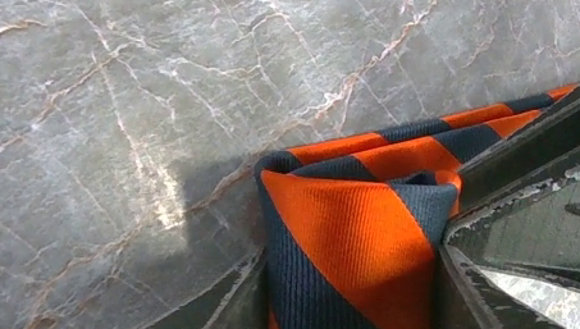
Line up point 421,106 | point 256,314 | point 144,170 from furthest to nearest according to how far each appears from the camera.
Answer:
1. point 421,106
2. point 144,170
3. point 256,314

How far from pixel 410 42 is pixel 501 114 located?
0.046 metres

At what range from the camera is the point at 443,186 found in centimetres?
13.5

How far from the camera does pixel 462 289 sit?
0.106 meters

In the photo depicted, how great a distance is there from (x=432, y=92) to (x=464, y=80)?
0.056ft

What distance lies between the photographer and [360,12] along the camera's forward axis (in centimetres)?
17.2

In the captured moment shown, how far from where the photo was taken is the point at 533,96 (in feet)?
0.681

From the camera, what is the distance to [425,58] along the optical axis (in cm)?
18.5

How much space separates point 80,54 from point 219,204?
4.8 centimetres

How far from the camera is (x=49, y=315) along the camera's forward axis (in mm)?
128

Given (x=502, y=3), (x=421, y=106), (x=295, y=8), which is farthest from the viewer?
(x=502, y=3)

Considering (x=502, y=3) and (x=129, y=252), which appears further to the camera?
(x=502, y=3)

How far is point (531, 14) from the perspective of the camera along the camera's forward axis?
8.47 inches

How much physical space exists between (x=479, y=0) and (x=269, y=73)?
9.4cm

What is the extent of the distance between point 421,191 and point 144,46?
0.075m

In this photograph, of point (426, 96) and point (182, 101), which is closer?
point (182, 101)

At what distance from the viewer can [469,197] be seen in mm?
159

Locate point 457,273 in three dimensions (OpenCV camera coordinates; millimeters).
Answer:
(36, 24, 116)

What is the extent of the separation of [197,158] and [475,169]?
0.079 meters

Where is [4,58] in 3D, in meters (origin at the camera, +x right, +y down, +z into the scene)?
(-0.059, -0.022, 0.126)

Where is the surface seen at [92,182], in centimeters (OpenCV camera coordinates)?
(-4.4, 0.4, 13.3)

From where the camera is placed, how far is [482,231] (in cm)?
13.8

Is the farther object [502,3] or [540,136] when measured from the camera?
[502,3]
